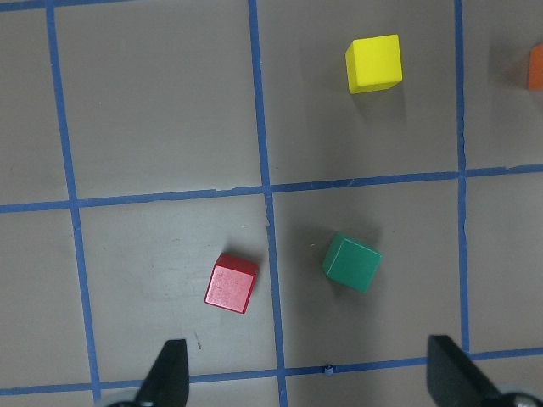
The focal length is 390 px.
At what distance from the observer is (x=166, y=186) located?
483 millimetres

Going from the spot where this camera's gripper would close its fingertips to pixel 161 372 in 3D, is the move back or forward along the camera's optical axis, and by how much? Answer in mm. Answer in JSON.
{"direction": "back", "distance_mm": 39}

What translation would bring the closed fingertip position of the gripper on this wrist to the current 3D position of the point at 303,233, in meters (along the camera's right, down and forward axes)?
(0.024, -0.022, 0.331)

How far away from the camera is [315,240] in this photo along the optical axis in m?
0.492

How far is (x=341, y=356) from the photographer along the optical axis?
1.664 feet

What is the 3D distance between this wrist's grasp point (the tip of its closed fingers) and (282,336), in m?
0.361

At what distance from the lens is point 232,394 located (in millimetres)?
511

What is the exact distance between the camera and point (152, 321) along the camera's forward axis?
0.500 meters

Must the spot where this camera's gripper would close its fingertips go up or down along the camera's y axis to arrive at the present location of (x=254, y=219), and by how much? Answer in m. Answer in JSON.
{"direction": "up", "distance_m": 0.040}

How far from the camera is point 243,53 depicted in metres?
0.469

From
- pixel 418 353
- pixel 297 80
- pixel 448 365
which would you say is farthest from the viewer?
pixel 418 353

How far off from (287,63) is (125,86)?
195 millimetres

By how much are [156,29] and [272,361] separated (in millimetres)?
434

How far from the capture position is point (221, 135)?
47.8cm

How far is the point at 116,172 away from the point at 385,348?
40.5cm

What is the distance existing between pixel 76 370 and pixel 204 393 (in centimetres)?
16.6

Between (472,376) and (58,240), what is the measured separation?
0.495 m

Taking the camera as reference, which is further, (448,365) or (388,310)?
(388,310)

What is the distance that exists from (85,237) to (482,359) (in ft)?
1.741

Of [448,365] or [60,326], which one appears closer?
[448,365]

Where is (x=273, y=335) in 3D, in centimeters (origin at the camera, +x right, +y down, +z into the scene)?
(0.0, 16.7, 50.4)

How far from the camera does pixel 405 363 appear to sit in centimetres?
50.9

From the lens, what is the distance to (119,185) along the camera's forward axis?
0.482m

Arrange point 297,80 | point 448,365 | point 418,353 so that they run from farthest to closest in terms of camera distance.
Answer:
point 418,353 → point 297,80 → point 448,365

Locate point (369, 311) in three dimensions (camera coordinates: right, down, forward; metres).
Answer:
(0.122, 0.136, 0.502)

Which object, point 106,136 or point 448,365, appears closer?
point 448,365

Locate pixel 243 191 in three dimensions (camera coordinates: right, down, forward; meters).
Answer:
(-0.037, -0.017, 0.485)
